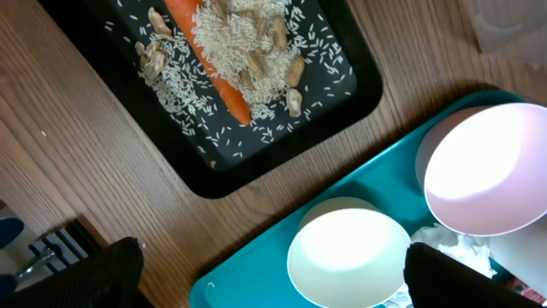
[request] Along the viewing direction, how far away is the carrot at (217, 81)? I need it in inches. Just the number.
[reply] 9.2
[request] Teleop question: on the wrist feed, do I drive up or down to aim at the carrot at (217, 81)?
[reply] up
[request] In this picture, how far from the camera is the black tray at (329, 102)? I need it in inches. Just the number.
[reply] 10.1
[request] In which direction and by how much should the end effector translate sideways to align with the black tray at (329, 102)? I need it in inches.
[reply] right 2.0
